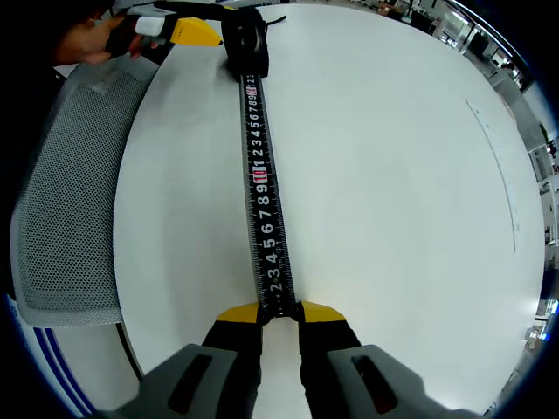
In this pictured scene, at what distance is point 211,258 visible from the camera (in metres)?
0.14

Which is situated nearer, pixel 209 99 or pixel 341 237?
pixel 341 237

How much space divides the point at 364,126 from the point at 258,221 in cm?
13.7

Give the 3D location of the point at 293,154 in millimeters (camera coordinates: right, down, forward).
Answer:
(10, -52, 150)

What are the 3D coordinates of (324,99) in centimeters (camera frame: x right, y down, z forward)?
(4.4, -12.1, 16.1)

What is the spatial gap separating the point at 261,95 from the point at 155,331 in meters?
0.26

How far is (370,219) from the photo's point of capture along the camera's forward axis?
0.450 ft

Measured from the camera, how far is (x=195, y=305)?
13.1cm

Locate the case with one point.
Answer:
(244, 36)

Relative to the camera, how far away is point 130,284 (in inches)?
5.36

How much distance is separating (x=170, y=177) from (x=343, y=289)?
0.600 feet

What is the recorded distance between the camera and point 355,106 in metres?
0.16

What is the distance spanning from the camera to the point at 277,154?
15.0 centimetres

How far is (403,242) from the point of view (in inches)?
5.20

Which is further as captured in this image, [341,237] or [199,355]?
[341,237]

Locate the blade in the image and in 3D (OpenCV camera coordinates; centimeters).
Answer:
[260, 192], at (-1.5, -1.6, 12.5)

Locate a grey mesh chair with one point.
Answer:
[71,192]

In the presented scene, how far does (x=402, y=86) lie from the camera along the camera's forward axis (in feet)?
0.54

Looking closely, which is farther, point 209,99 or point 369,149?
point 209,99

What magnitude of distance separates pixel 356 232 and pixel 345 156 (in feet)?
0.21
